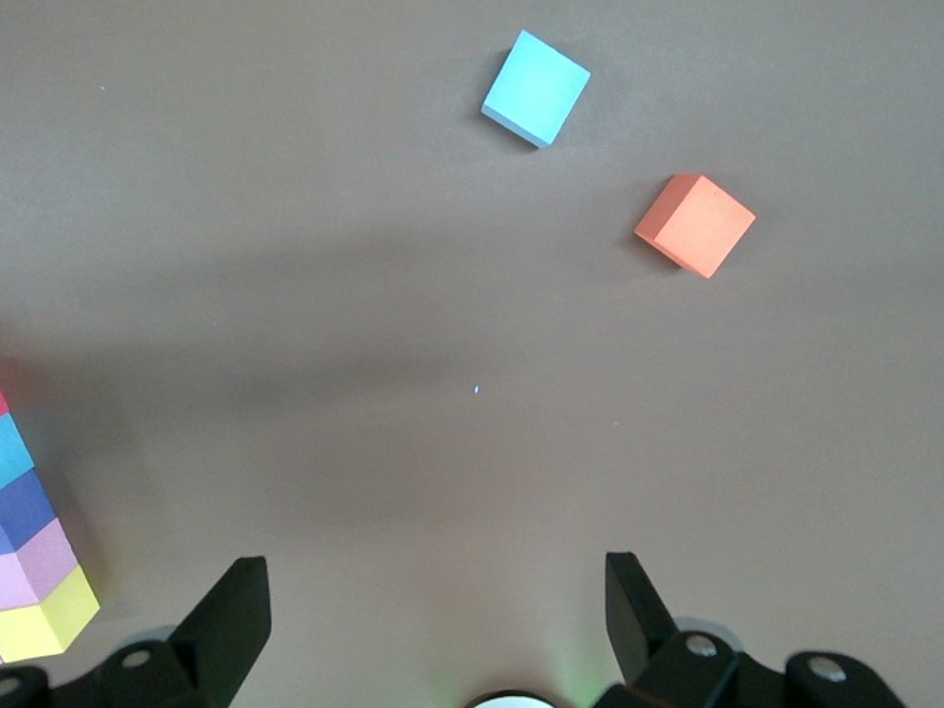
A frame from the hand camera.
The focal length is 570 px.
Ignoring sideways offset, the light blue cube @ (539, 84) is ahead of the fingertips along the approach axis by 289mm.
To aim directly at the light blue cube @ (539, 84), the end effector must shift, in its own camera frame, up.
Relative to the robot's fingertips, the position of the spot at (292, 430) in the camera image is higher.
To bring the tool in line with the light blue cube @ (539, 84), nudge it right.
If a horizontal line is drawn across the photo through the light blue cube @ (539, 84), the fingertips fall below it.
